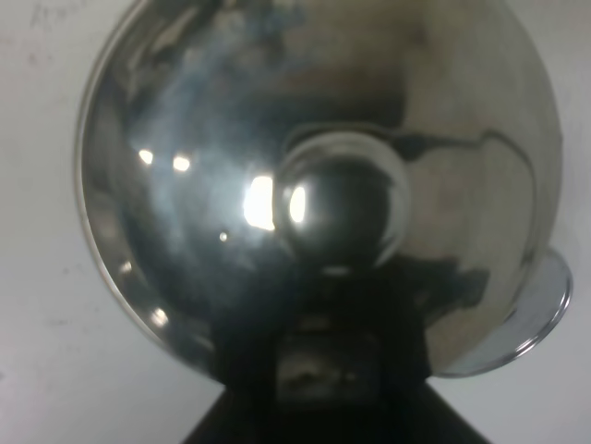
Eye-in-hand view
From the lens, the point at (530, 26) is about 24.1 cm away.
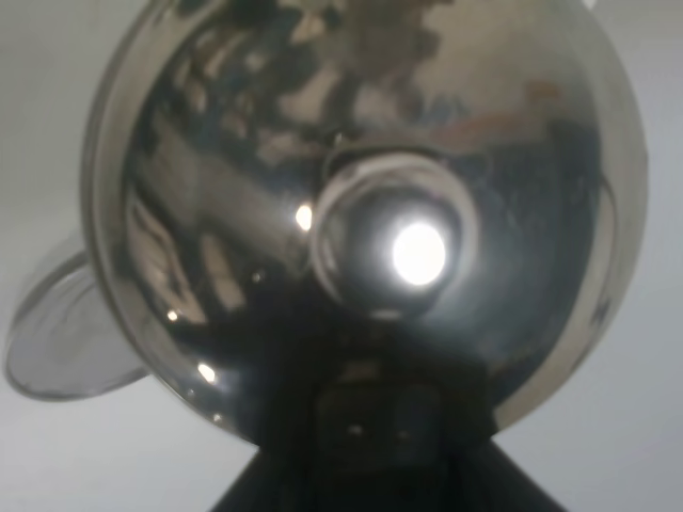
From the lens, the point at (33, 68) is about 19.5 cm away.
